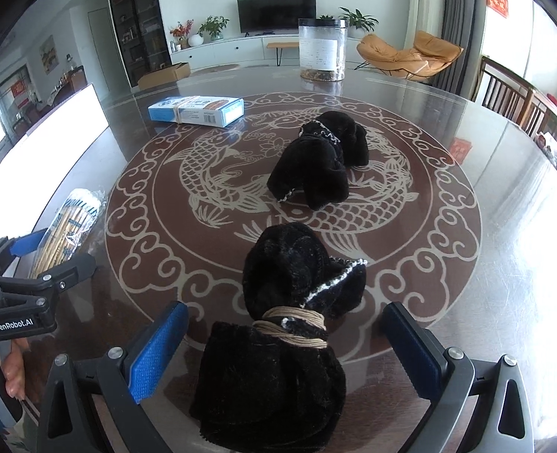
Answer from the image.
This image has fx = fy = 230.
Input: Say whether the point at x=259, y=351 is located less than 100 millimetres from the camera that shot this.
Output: yes
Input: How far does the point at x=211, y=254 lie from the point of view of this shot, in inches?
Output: 5.5 inches
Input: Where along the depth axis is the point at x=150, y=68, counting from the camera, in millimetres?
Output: 2230 millimetres
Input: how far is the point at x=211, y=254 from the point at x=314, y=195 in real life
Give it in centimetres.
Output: 7.5 centimetres
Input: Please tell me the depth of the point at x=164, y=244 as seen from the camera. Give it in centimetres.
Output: 14.7 centimetres
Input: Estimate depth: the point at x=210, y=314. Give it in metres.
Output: 0.117 metres
